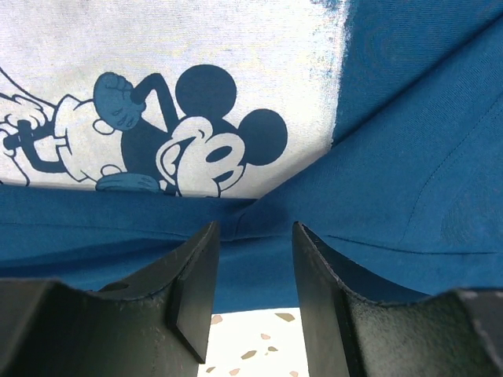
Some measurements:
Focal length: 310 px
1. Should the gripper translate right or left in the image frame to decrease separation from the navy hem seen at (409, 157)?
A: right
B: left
A
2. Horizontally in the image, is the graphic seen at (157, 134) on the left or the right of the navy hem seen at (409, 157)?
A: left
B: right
A
